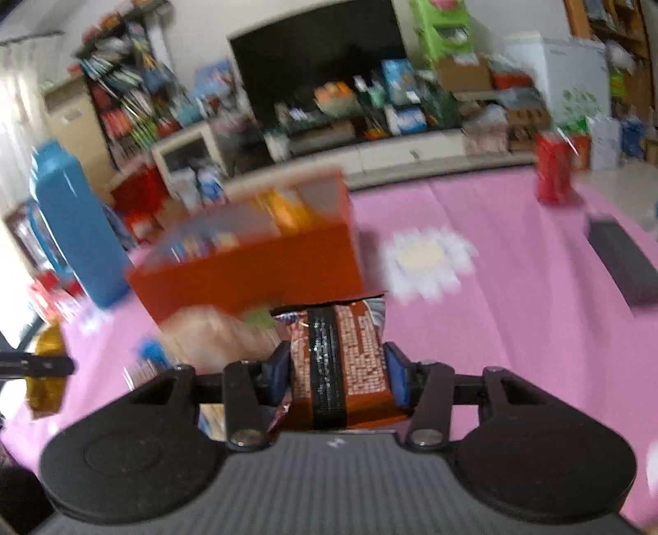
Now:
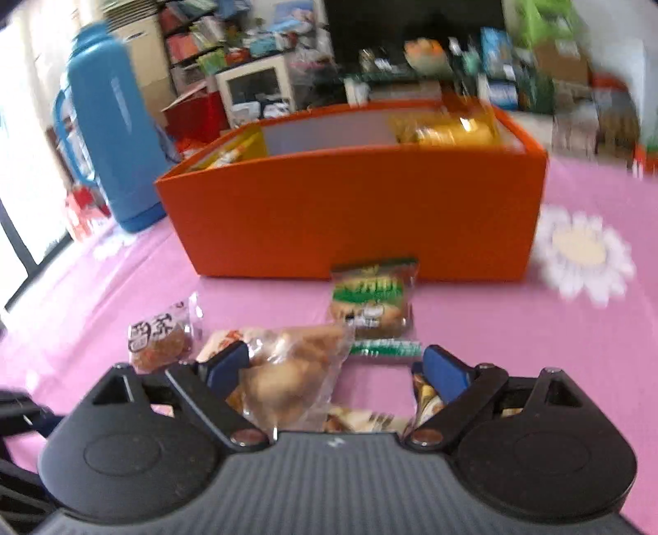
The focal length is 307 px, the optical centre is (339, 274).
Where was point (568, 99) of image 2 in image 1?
[474, 107]
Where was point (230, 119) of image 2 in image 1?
[169, 189]
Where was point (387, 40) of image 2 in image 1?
[301, 85]
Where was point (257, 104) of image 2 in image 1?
[192, 171]
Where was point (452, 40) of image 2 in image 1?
[358, 78]
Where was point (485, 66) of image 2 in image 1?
[390, 96]
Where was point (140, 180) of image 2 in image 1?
[107, 268]
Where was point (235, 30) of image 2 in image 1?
[162, 100]
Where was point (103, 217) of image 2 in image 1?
[70, 299]
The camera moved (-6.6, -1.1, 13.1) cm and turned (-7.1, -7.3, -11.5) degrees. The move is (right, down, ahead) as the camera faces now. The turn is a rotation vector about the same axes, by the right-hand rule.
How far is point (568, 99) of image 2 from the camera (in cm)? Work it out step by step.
Match in image 1: (474, 107)
Lens distortion: too large to triangulate
Depth by eye ≈ 100.5 cm
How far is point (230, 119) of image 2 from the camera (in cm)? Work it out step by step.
Match in image 1: (169, 189)
Lens distortion: too large to triangulate
Depth by eye ≈ 162.2 cm
